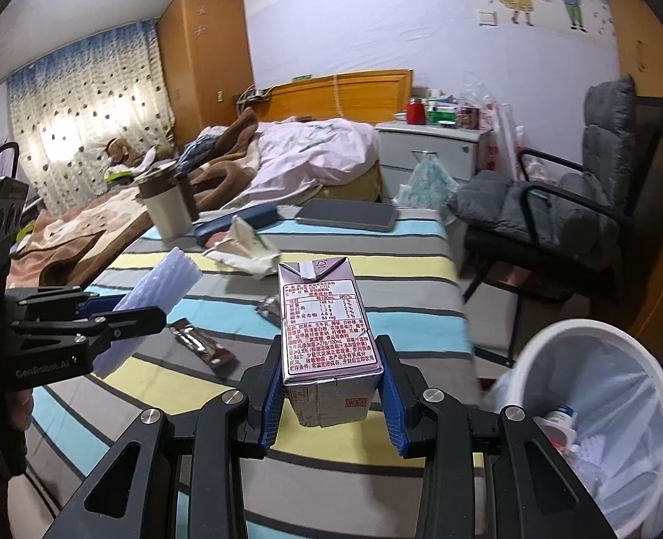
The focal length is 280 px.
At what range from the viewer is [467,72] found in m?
0.87

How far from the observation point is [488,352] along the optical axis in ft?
2.45

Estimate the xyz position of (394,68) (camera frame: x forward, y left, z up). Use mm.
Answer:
(1173, -334, 1067)

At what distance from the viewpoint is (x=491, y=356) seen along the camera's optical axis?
738 millimetres

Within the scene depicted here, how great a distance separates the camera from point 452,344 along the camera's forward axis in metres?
0.22

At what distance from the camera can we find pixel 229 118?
74.41 inches

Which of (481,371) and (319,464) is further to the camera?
(481,371)

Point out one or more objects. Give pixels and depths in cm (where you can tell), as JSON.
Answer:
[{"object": "dotted curtain", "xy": [85, 124]}, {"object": "grey nightstand", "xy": [431, 148], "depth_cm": 85.4}, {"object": "wooden headboard", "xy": [348, 89], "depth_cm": 131.3}, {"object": "rumpled bed", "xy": [298, 156], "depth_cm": 95.6}, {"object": "grey padded armchair", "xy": [574, 191]}]

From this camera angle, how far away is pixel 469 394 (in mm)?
183

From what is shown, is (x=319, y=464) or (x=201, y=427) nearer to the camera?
(x=201, y=427)

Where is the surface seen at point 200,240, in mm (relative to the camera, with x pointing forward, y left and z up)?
(414, 210, 47)

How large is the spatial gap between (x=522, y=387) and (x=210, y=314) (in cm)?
31.6

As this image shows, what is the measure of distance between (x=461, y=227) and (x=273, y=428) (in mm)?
1010

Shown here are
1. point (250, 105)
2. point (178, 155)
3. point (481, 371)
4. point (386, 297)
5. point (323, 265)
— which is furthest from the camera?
point (178, 155)

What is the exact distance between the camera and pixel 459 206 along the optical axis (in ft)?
1.96

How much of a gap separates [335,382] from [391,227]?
13.21 inches

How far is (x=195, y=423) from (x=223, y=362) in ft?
0.56

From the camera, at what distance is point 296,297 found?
120 mm
